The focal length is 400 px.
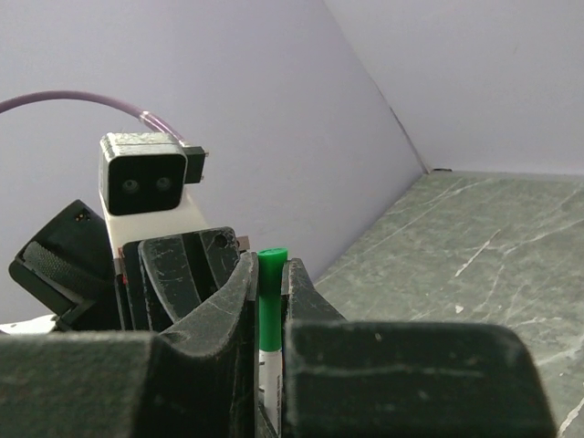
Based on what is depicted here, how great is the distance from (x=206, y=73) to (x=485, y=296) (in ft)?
1.887

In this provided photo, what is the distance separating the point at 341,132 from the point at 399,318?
1.322 feet

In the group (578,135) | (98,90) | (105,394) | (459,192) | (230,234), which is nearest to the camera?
(105,394)

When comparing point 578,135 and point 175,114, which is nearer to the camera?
point 578,135

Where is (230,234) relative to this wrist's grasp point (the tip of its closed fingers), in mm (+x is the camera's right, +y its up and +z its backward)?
(-30, 9, -79)

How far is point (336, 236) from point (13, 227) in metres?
0.582

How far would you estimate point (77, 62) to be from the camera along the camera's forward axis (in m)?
0.623

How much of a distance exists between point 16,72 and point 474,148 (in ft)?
2.583

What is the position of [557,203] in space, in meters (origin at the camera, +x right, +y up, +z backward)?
(0.392, 0.024, -0.579)

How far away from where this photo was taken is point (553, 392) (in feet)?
1.275

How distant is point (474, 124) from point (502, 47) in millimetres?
169

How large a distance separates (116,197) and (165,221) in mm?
31

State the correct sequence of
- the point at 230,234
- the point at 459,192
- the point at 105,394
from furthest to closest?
the point at 459,192 → the point at 230,234 → the point at 105,394

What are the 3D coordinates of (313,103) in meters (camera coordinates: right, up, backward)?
(0.043, 0.230, -0.788)

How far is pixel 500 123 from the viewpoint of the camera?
0.663 m

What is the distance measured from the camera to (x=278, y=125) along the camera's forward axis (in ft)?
2.516

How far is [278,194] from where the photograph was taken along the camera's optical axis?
30.95 inches

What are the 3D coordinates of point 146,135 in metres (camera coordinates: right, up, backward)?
(-0.082, 0.047, -0.224)

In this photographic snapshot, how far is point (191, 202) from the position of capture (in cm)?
24.6

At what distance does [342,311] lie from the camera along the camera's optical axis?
0.688 meters

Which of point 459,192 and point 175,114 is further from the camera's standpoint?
point 459,192

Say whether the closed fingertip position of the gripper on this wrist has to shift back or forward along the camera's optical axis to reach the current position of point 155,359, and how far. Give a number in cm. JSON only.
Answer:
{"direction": "back", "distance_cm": 11.6}

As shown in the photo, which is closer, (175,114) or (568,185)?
(568,185)

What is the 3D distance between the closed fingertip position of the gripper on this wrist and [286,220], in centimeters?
65.2

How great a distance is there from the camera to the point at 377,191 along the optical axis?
2.872ft

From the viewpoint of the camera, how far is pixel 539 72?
21.53 inches

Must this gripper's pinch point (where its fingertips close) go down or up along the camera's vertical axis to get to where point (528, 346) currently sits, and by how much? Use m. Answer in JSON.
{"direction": "down", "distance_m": 0.124}
